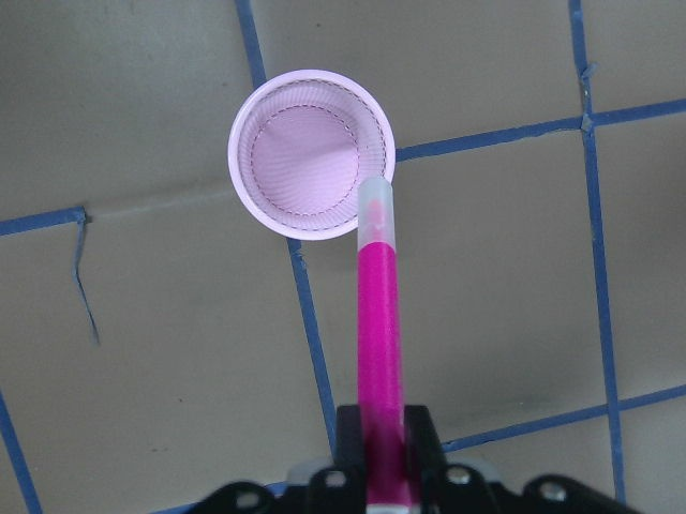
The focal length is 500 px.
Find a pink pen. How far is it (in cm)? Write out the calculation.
Pixel: (379, 363)
Endpoints: (358, 346), (400, 343)
Apparent size = sqrt((400 - 358)^2 + (346 - 343)^2) = 42 px
Real size: about 1.4 cm
Distance from the camera = focal length * real size / apparent size = 500 * 1.4 / 42 = 16.7 cm
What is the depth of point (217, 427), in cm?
39.2
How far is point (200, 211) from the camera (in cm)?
36.3
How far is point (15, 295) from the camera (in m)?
0.358
